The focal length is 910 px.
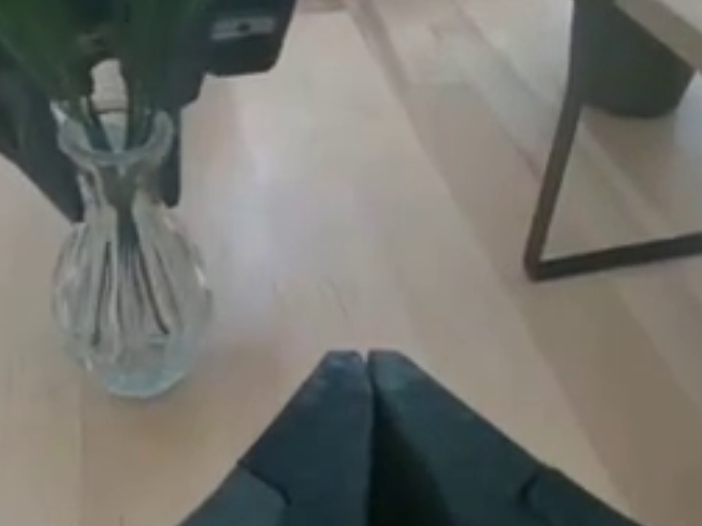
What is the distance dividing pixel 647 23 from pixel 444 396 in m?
0.255

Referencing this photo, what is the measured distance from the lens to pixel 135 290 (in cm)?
31.9

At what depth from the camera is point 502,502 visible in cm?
7.1

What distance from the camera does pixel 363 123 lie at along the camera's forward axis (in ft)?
1.670

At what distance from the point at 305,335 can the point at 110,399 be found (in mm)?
85

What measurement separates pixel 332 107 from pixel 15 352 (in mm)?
238

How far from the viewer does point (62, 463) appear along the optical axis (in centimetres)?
32.4

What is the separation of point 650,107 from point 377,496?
477 millimetres

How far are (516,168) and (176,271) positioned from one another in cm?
22.7

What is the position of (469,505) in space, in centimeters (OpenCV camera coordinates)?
(0.9, 1.8, 7.0)

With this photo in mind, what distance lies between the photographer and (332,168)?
474 millimetres

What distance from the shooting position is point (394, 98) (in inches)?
20.94

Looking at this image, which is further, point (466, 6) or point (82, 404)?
point (466, 6)

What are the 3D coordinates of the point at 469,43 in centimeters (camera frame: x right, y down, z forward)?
(7.4, -14.1, 58.7)

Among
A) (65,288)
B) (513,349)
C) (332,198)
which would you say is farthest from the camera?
(332,198)

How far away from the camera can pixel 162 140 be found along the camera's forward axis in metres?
0.293

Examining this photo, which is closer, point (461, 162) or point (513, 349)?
point (513, 349)

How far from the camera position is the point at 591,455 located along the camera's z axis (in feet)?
1.133

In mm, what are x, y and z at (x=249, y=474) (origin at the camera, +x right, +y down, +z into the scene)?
(-8, 17, 74)

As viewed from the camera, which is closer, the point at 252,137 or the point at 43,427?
the point at 43,427

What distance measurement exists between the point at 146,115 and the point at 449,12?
0.387 m

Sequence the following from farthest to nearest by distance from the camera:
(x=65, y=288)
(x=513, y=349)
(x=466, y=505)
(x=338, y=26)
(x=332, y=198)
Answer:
(x=338, y=26) > (x=332, y=198) > (x=513, y=349) > (x=65, y=288) > (x=466, y=505)

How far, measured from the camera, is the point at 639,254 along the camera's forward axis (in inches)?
16.98
